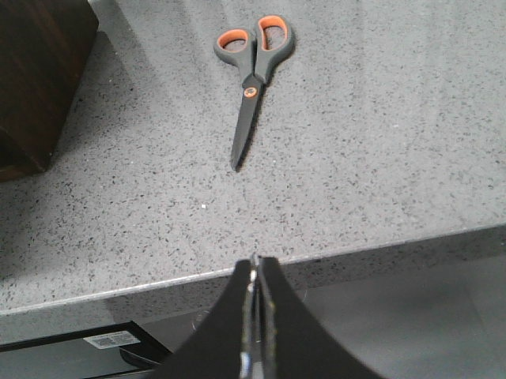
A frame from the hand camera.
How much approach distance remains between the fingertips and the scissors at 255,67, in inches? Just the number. 10.1
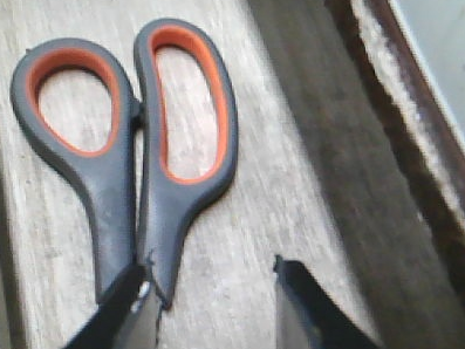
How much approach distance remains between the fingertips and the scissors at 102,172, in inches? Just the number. 2.9
